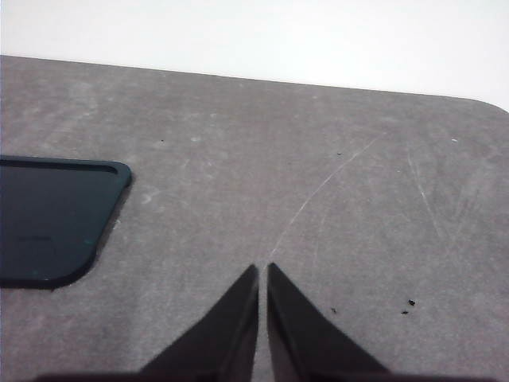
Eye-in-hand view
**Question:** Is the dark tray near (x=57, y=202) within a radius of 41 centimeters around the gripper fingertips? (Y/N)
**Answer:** Y

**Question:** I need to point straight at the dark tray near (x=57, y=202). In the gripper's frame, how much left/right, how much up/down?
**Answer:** left by 17.9 centimeters; down by 5.3 centimeters

